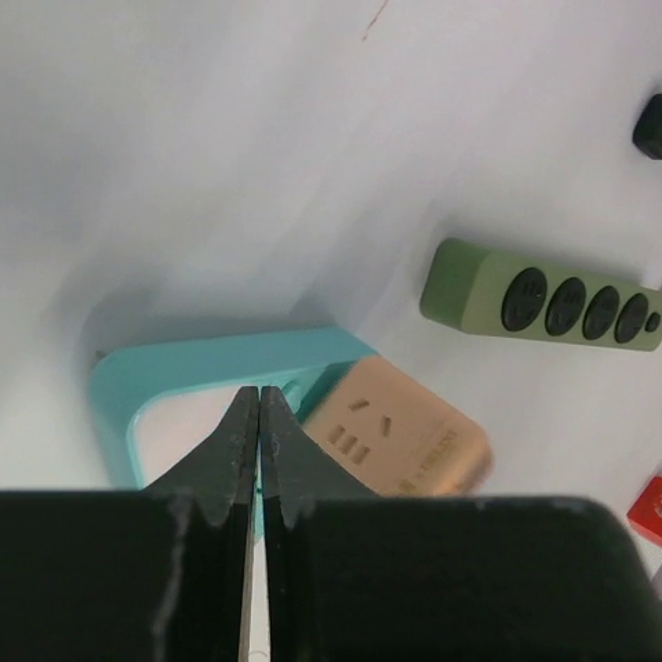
Question: Which side of the image is free of the green power strip, right or left?
Answer: Left

Question: Would the beige cube plug adapter have a smaller row number than the green power strip in an image array where row 0 is the top?
Answer: No

Question: Turning the camera which way, right or left, would fail to move the green power strip toward the centre of the frame?
Answer: Left

